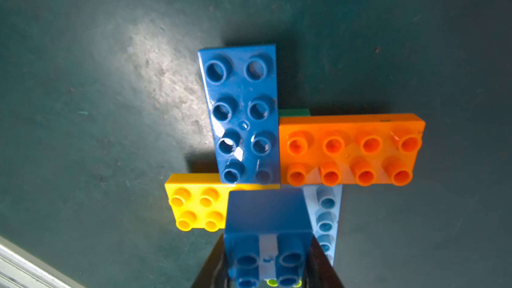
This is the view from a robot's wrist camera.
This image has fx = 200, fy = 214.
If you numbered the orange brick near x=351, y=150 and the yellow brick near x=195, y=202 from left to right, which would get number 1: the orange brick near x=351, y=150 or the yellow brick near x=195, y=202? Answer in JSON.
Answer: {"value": "the yellow brick"}
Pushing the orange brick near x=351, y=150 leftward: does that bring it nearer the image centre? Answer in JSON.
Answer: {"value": "yes"}
